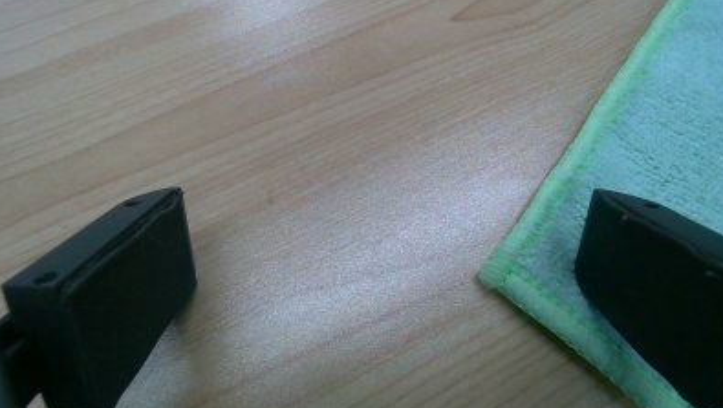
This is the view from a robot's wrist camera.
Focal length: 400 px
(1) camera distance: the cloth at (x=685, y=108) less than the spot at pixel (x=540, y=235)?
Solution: No.
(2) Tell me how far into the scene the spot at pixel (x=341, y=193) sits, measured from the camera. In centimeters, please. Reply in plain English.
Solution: From the viewpoint of this photo, the spot at pixel (x=341, y=193) is 10.5 cm away.
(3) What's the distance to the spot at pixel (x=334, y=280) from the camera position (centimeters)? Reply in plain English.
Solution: The camera is separated from the spot at pixel (x=334, y=280) by 9.6 cm.
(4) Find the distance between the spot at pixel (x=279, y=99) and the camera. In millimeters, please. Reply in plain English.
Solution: From where the picture was taken, the spot at pixel (x=279, y=99) is about 117 mm away.
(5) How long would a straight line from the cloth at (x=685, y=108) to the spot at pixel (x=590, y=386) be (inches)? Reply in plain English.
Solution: Measured point to point, the cloth at (x=685, y=108) and the spot at pixel (x=590, y=386) are 3.5 in apart.
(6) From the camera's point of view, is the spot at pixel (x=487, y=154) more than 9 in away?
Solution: No.
